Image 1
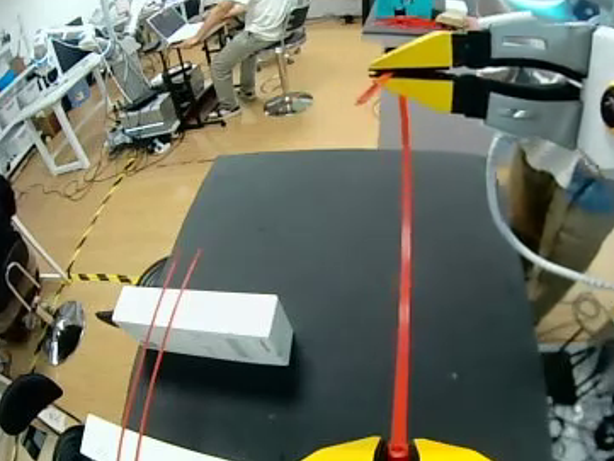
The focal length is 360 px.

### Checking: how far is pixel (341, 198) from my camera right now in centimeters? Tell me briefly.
74.7 cm.

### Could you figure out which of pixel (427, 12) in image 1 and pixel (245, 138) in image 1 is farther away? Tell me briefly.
Pixel (245, 138) in image 1 is further.

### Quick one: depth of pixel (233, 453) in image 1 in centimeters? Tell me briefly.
The camera is 44.4 cm from pixel (233, 453) in image 1.

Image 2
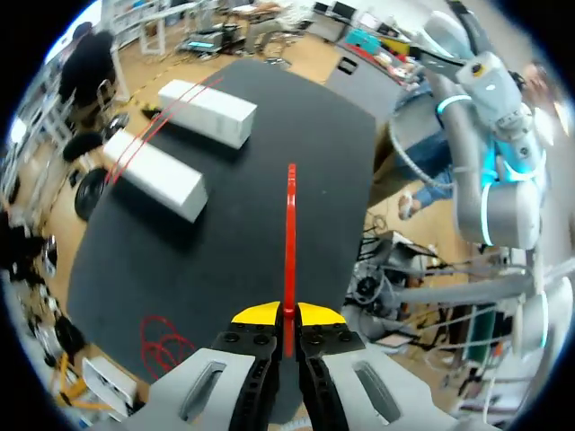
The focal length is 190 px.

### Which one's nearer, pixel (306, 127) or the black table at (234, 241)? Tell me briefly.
The nearer one is the black table at (234, 241).

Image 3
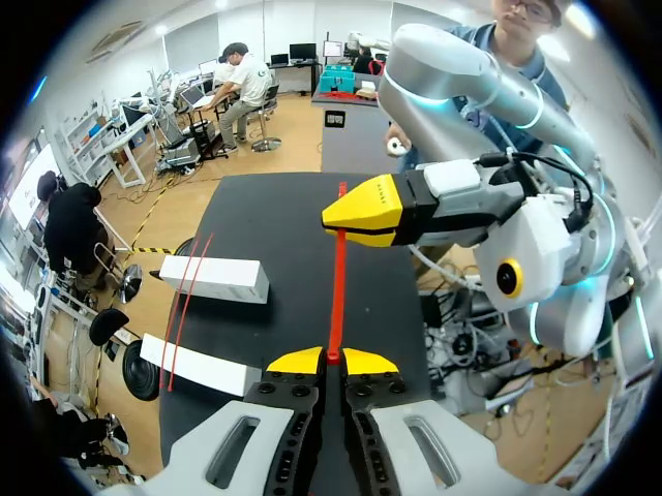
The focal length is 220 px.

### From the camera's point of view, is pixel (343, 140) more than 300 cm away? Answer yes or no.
No

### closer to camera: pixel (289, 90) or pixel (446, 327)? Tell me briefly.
Pixel (446, 327) is the nearer one.

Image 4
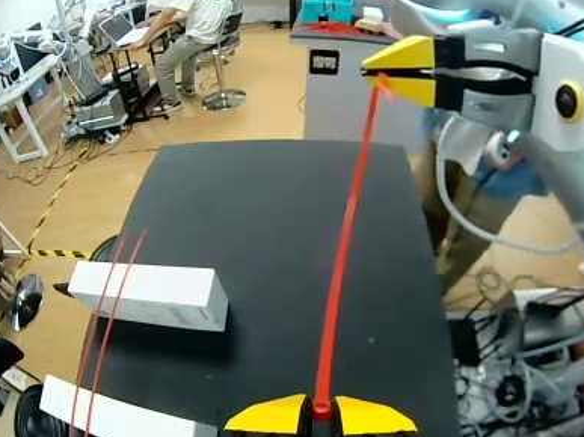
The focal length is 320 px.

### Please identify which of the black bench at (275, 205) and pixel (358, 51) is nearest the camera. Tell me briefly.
The black bench at (275, 205) is closer.

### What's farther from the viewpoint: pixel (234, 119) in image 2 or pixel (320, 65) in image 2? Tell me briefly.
I'd go with pixel (320, 65) in image 2.

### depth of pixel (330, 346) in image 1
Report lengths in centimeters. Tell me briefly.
I'd say 53.3 cm.

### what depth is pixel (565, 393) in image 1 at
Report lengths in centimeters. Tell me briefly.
Somewhere near 89.8 cm.

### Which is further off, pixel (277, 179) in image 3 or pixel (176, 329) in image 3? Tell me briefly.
That's pixel (277, 179) in image 3.

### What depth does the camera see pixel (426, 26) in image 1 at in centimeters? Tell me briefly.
Pixel (426, 26) in image 1 sits about 149.5 cm away.

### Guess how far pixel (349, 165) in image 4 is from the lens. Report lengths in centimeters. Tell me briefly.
I'd estimate 78.3 cm.

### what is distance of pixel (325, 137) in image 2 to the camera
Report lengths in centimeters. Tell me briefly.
56.9 cm.

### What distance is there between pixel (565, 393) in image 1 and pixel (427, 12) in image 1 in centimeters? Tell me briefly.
Looks like 180.2 cm.

